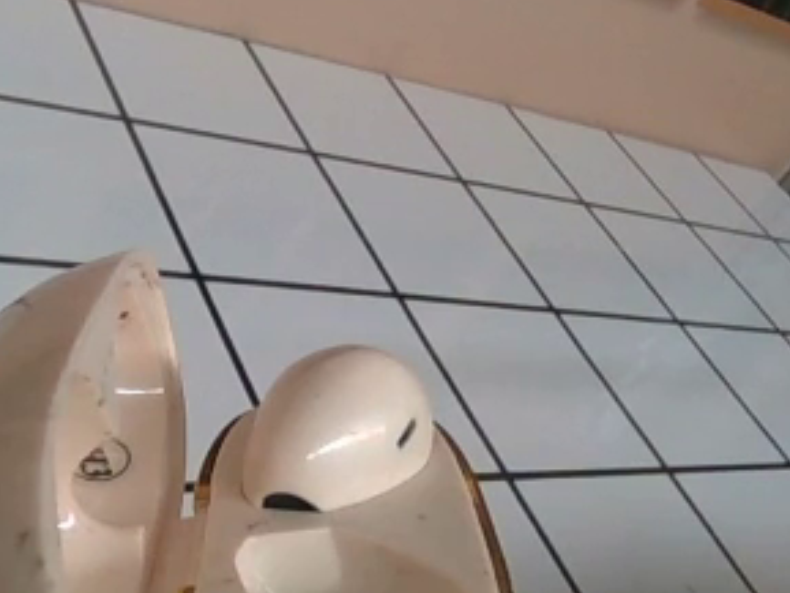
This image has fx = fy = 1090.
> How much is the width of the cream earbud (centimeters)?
1.5 cm
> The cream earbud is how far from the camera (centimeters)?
8.3 cm
